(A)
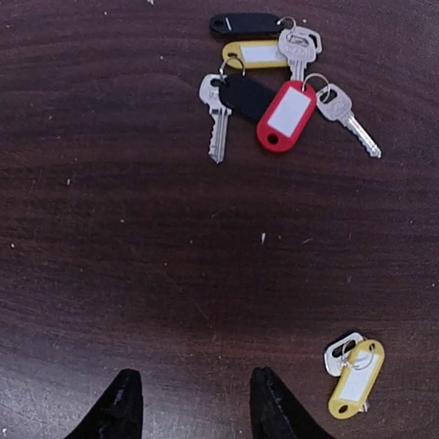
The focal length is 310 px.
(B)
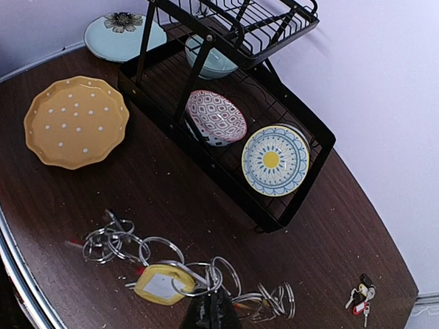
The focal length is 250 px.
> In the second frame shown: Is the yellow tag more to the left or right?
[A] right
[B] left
[B] left
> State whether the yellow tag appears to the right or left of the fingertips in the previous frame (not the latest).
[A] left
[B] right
[B] right
